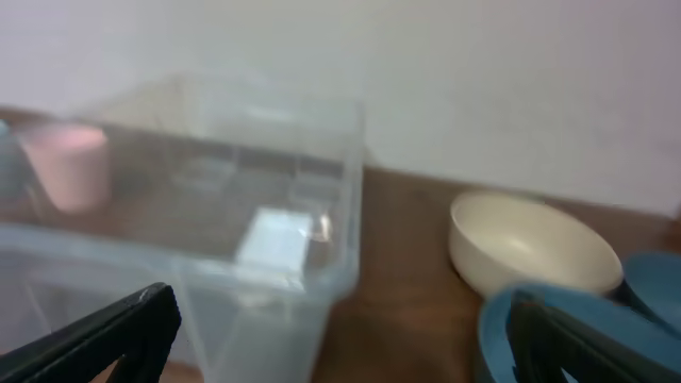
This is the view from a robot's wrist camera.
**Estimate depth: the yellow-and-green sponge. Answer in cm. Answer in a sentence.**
I can't tell, because I don't see any yellow-and-green sponge.

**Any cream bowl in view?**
yep

